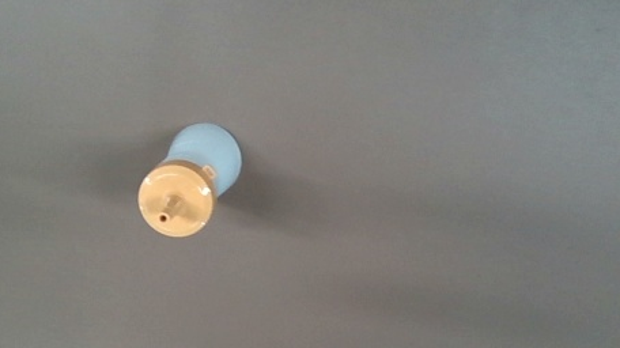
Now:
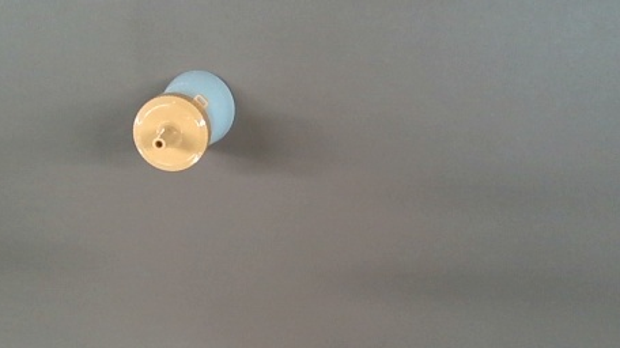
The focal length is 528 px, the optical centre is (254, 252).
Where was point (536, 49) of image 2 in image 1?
[539, 143]
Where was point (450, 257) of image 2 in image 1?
[434, 329]
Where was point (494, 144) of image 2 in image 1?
[489, 227]
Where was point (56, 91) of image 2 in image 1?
[65, 125]
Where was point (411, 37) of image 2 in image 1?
[421, 117]
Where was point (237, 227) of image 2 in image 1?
[229, 276]
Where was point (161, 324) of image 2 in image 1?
out of view
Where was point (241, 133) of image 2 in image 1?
[245, 187]
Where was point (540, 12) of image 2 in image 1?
[547, 109]
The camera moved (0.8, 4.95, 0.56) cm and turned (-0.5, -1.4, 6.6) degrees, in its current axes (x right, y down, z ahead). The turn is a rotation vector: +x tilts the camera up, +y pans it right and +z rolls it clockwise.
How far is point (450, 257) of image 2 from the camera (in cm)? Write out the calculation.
In image 1: (434, 329)
Lens distortion: small
Corrected for the turn = (434, 329) rotated by (0.5, 1.4, -6.6) degrees = (456, 303)
Shift in y = 303 − 257 = 46 px
Pixels from centre = 303 − 252 = 51 px
Depth = (focal length × move down − pixels from centre × move ahead) ÷ shift = (528 × 4.95 − 51 × 0.56) ÷ 46 = (2613.6 − 28.56) ÷ 46 = 2585.04 ÷ 46 = 56.2 cm
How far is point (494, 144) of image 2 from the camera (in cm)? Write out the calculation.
In image 1: (489, 227)
Lens distortion: small
Corrected for the turn = (489, 227) rotated by (0.5, 1.4, -6.6) degrees = (500, 194)
Shift in y = 194 − 144 = 50 px
Pixels from centre = 194 − 252 = -58 px
Depth = (focal length × move down − pixels from centre × move ahead) ÷ shift = (528 × 4.95 − (-58) × 0.56) ÷ 50 = (2613.6 − (-32.48)) ÷ 50 = 2646.08 ÷ 50 = 52.9 cm
